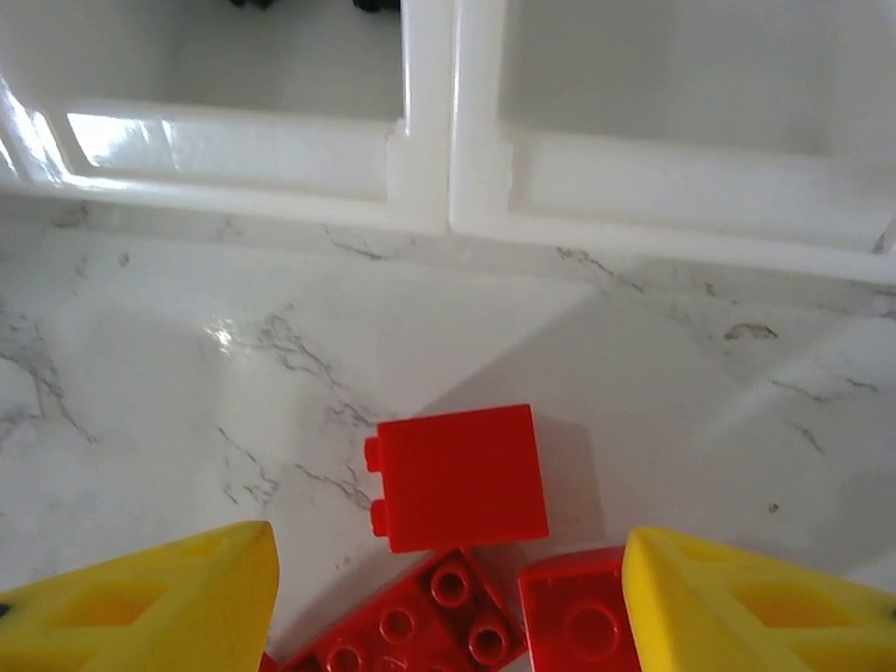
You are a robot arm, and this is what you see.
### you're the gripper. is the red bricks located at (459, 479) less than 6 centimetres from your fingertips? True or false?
true

